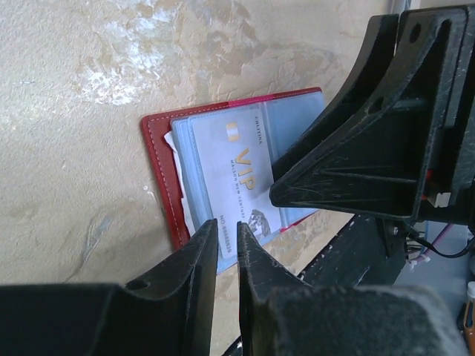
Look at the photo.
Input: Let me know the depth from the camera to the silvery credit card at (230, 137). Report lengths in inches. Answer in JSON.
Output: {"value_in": 6.9}
